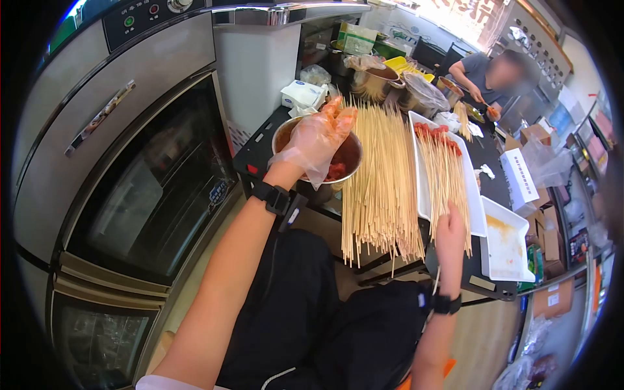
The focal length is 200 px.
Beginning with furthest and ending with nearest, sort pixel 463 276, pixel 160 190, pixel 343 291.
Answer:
pixel 343 291, pixel 160 190, pixel 463 276

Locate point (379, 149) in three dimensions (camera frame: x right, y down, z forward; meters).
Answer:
(0.160, -0.119, 0.485)

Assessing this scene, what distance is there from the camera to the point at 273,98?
0.491 metres

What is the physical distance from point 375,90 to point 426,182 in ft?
1.128

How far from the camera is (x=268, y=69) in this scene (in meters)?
0.417

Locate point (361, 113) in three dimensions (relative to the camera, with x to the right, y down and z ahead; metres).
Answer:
(0.134, -0.242, 0.548)

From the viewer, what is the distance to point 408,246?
36.8 centimetres

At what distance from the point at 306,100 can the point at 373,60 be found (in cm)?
26.4

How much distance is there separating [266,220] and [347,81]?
69.5cm

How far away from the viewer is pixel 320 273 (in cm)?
36.5

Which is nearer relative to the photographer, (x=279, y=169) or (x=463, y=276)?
(x=279, y=169)

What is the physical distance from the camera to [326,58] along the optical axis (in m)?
0.730

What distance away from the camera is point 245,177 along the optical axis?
41.7cm

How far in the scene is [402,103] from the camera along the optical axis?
0.635 meters

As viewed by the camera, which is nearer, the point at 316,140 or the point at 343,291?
the point at 316,140

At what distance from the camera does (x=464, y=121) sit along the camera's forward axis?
72.8 centimetres

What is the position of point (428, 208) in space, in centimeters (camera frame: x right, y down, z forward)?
(27.2, 3.1, 43.2)

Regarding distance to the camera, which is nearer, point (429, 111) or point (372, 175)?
point (372, 175)

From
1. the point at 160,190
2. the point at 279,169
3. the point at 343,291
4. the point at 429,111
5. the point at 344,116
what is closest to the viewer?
the point at 279,169

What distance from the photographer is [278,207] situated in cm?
26.6

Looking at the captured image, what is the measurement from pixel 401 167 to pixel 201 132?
65.7 cm

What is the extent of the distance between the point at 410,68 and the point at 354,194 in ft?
3.016

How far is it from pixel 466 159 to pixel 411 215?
35.7 centimetres
